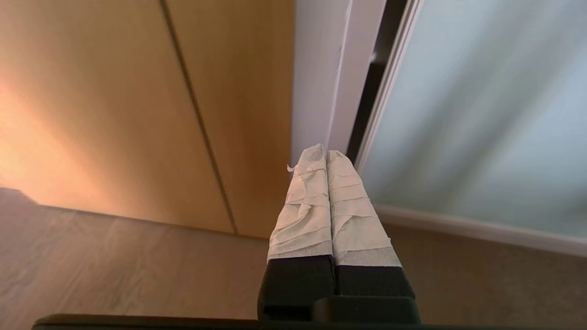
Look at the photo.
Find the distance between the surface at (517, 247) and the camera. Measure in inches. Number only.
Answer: 39.3
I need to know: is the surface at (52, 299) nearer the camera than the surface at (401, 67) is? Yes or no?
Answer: no
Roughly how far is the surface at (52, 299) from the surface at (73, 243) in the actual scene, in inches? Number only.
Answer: 6.4
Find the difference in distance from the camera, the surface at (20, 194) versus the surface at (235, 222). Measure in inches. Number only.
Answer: 6.3
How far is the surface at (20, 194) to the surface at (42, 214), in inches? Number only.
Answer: 5.1
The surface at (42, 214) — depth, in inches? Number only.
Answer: 39.5
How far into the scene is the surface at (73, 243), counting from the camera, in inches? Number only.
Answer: 37.2
